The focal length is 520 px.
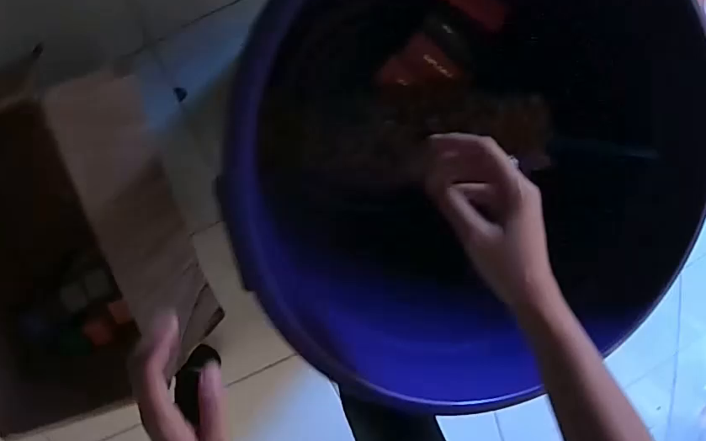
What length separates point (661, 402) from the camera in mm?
1357

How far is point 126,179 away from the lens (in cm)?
49.1

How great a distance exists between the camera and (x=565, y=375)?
1.024 ft

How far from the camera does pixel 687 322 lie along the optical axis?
1.20m
